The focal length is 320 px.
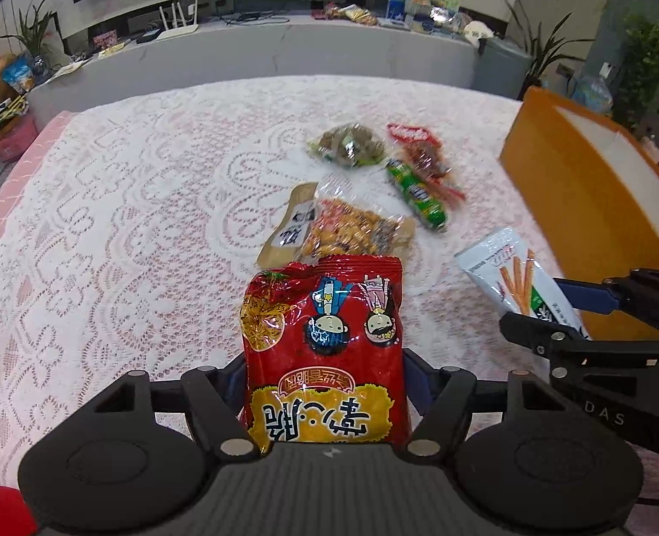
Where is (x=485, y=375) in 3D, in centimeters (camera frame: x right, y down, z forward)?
(11.1, 7.6, 19.7)

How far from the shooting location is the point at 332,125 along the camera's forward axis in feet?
1.182

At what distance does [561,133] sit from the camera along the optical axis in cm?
23.1

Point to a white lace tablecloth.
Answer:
(138, 216)

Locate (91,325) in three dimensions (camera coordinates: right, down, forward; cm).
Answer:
(-18.9, 4.4, 19.7)

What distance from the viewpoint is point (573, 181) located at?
228mm

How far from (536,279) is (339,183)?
0.634ft

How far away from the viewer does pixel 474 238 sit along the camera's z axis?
26.9 centimetres

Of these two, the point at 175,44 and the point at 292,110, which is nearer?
the point at 292,110

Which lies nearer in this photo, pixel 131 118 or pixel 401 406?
pixel 401 406

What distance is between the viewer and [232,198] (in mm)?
278

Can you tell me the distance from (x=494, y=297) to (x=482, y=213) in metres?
0.145

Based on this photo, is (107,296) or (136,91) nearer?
(107,296)

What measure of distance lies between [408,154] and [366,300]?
0.746 ft

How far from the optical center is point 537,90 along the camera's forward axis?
0.260 metres

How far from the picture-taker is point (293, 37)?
1.138m

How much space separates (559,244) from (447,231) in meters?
0.125

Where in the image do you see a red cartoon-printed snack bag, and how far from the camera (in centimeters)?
(325, 335), 13.2 centimeters

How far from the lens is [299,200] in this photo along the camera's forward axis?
0.887ft
